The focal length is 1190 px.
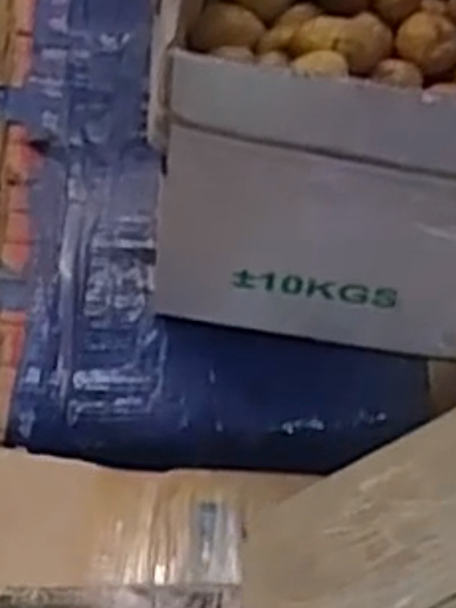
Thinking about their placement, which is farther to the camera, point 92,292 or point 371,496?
point 92,292

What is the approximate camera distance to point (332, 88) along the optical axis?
27.22 inches

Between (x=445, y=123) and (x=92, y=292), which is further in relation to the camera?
(x=92, y=292)

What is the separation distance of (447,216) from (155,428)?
0.29m

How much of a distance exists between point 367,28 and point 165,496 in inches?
14.20

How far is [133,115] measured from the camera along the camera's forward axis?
41.12 inches

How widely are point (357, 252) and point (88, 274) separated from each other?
0.24 meters

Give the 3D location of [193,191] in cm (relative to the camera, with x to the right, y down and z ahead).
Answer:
(-2.3, -7.4, 78.3)

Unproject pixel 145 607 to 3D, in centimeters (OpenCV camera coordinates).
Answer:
(-3.0, 11.2, 43.6)

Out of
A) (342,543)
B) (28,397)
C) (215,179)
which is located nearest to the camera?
(342,543)

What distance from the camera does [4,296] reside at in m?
0.94

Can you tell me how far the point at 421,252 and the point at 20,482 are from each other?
0.32 meters

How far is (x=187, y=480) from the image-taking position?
83.6 cm

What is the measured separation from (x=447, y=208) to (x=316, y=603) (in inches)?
19.95

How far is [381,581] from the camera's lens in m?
0.29

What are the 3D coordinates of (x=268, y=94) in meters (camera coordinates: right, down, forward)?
(0.023, -0.123, 0.703)

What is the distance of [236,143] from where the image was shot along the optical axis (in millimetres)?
736

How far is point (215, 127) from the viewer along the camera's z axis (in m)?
0.73

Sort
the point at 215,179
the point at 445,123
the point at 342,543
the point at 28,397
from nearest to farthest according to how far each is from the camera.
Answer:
the point at 342,543 < the point at 445,123 < the point at 215,179 < the point at 28,397

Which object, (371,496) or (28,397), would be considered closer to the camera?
(371,496)

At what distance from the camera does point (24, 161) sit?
101.7cm

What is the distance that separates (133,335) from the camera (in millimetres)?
944

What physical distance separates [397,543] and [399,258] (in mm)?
549
